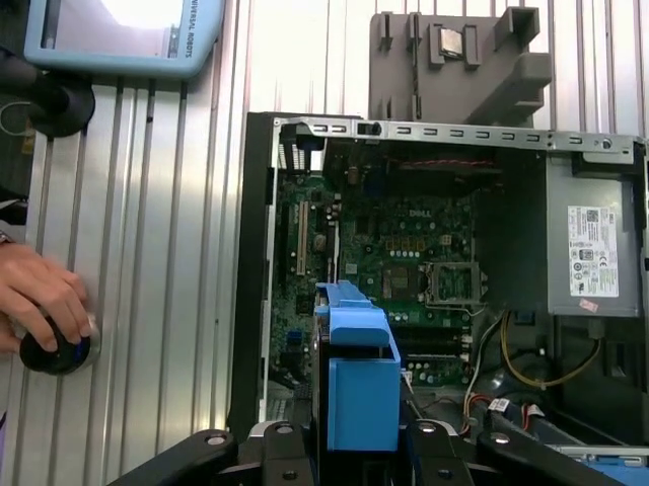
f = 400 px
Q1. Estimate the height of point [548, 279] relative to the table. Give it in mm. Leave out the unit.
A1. 159

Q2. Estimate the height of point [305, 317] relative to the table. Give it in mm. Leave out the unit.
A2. 19

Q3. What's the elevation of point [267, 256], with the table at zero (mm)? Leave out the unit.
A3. 172

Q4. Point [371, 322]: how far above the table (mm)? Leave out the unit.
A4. 369

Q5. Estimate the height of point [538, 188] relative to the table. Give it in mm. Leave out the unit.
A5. 146

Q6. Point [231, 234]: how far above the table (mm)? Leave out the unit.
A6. 0

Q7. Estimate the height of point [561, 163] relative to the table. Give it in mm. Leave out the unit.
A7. 159

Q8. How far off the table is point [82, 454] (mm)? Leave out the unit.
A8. 0

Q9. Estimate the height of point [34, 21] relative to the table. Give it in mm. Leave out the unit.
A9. 31

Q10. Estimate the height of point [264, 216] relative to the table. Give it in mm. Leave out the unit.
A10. 175

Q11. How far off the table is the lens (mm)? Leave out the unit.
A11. 491

